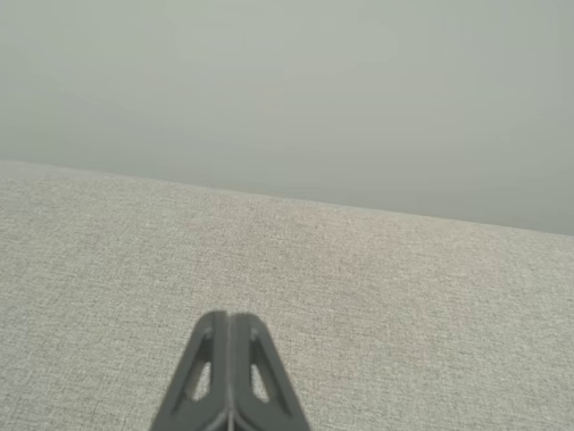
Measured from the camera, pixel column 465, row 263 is 40.5 centimetres away.
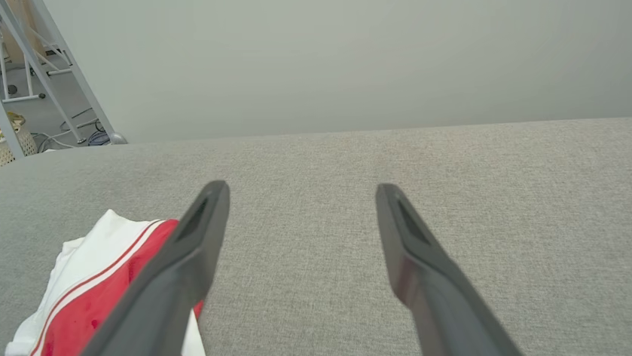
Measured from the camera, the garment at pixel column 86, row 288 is 26.9 centimetres away.
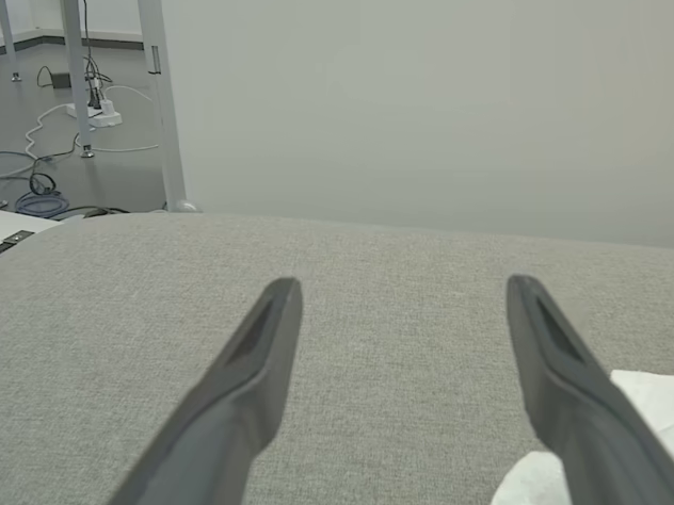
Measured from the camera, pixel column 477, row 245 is 43.7 centimetres away.
